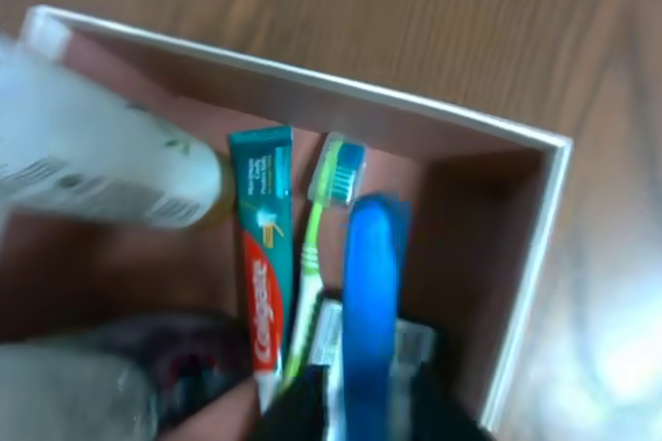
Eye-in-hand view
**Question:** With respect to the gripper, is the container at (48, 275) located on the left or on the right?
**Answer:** left

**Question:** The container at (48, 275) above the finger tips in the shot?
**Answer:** yes

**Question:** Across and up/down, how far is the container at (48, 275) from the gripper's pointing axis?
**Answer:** left by 147 mm and down by 40 mm

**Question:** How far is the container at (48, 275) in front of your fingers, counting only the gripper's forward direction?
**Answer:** 108 mm

